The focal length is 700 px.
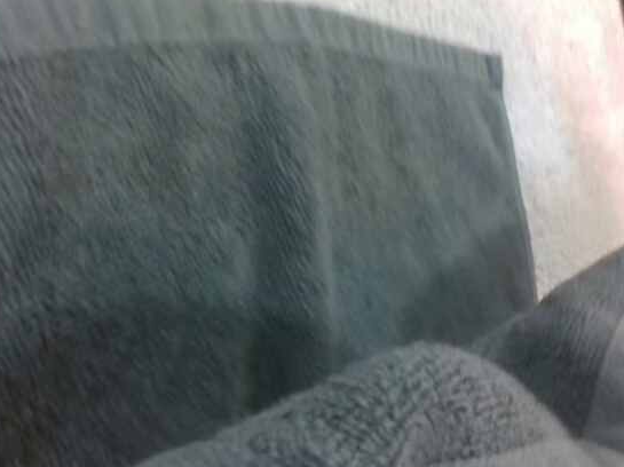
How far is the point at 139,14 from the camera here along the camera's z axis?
6.57 inches

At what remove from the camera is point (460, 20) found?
281 millimetres

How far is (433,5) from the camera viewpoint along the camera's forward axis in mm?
267

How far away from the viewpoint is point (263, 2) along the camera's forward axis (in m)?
0.197

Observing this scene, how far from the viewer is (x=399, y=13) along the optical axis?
9.73 inches
